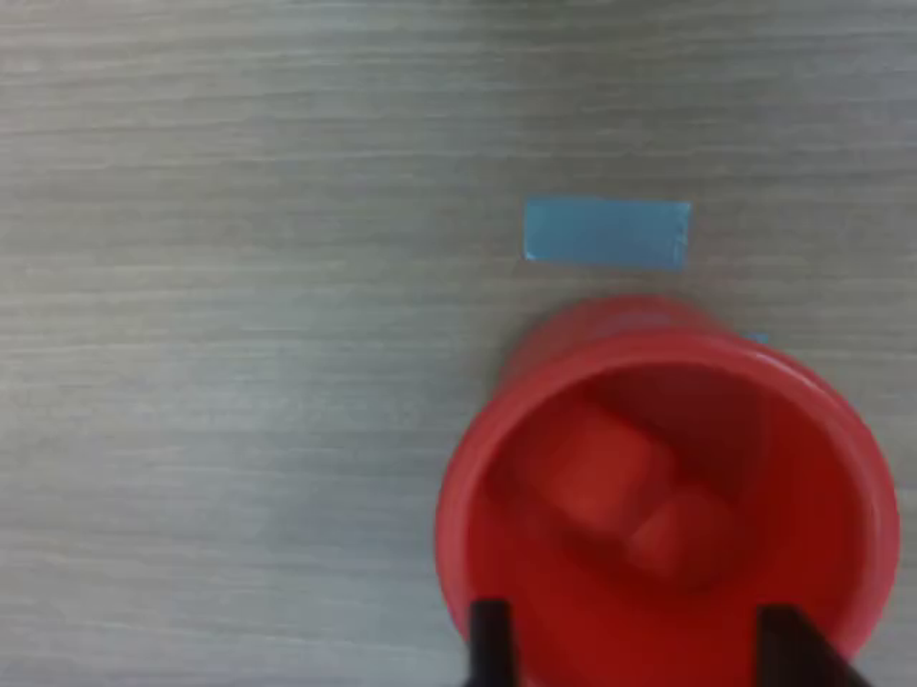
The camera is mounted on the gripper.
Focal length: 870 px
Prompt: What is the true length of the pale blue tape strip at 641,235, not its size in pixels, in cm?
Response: 4.4 cm

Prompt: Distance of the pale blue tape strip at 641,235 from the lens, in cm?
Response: 23.8 cm

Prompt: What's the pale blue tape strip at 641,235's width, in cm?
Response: 1.7 cm

